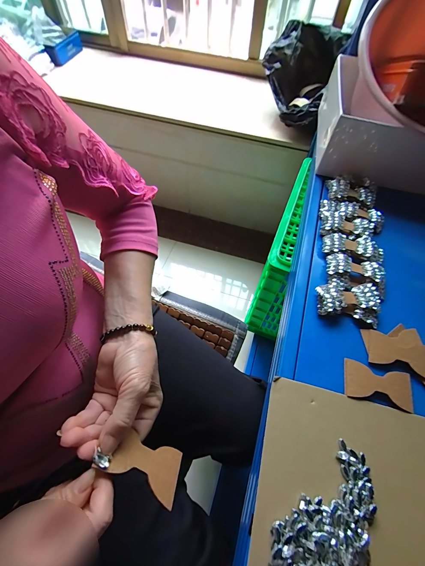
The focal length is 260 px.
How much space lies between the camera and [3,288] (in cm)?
16.5

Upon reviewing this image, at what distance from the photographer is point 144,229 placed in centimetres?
32.2

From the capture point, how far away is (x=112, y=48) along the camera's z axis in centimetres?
132.1

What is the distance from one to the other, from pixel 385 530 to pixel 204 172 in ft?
4.056

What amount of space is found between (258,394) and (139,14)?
1.906m

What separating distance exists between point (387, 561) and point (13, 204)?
1.481 ft

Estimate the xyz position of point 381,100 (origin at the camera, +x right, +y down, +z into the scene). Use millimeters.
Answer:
(308, -333, 468)

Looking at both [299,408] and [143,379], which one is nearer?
[143,379]

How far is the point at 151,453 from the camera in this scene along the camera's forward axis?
0.240 metres

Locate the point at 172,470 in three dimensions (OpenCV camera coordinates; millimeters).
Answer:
(-38, 178, 243)

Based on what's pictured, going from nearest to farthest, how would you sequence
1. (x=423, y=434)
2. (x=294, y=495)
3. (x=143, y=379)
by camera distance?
(x=143, y=379) < (x=294, y=495) < (x=423, y=434)

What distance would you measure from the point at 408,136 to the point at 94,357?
2.036 feet

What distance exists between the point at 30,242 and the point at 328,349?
36.0cm

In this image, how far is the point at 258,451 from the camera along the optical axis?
0.296 metres

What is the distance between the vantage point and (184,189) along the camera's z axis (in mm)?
1314

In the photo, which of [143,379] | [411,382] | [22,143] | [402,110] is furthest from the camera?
[402,110]

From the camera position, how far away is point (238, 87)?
1.179 m

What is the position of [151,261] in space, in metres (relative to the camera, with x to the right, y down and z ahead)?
(-0.076, -0.027, 0.320)

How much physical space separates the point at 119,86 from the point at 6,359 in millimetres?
1765

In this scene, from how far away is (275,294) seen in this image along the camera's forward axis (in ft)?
2.279

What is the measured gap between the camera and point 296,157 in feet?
3.176

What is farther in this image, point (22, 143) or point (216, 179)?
point (216, 179)

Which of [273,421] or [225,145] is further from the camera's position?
[225,145]
